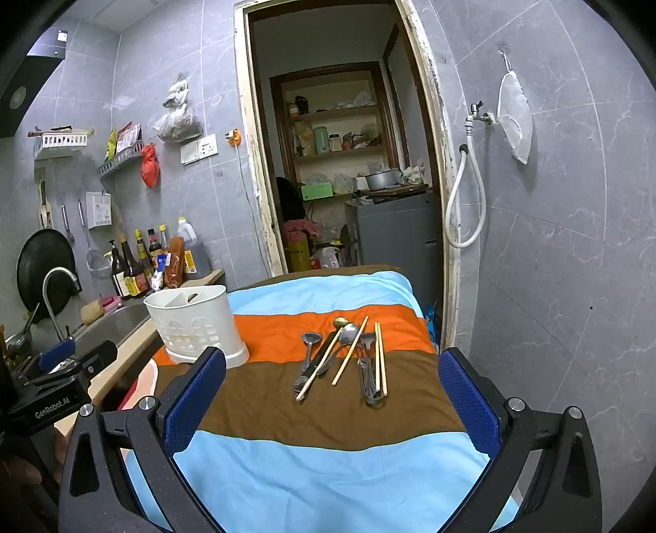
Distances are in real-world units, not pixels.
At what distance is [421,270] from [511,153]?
0.900 meters

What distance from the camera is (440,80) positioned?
2.266 feet

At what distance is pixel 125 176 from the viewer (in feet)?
2.763

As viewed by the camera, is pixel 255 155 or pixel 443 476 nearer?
pixel 443 476

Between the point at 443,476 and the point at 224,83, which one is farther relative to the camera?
the point at 224,83

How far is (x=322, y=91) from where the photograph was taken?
1.844 metres

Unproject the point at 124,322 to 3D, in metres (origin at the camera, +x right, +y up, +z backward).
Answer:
(-0.835, -0.187, -0.760)

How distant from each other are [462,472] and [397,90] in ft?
7.212

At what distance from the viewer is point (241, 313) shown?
0.545m

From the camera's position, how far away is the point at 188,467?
194mm

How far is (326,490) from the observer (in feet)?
0.572

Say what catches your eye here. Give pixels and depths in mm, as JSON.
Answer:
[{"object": "utensils", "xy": [347, 357], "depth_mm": 362}]

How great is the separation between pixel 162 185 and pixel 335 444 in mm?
1127

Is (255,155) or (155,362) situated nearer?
(155,362)

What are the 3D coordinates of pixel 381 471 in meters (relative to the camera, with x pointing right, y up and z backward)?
(0.050, -0.190, -0.189)

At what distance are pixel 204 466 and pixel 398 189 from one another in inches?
54.79

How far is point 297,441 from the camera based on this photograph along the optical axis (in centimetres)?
23.6

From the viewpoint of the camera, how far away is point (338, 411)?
0.274m
